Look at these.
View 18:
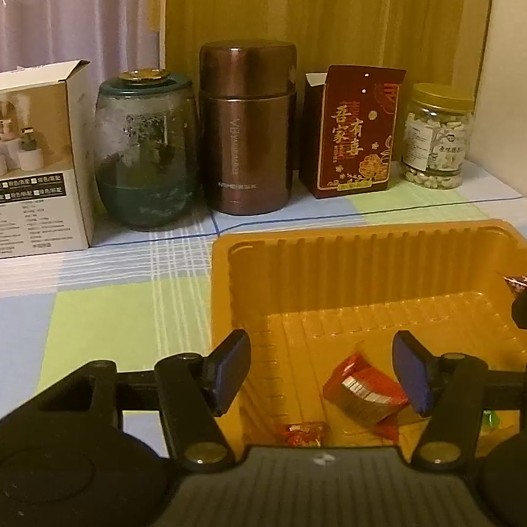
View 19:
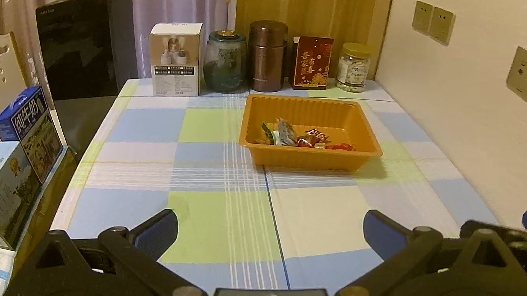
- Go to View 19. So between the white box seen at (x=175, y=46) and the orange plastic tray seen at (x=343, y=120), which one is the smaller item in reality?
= white box
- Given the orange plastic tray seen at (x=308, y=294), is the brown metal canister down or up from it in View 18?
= up
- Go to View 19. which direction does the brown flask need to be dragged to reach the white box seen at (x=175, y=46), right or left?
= left
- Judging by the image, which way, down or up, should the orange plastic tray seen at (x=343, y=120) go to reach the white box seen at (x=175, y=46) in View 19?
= up
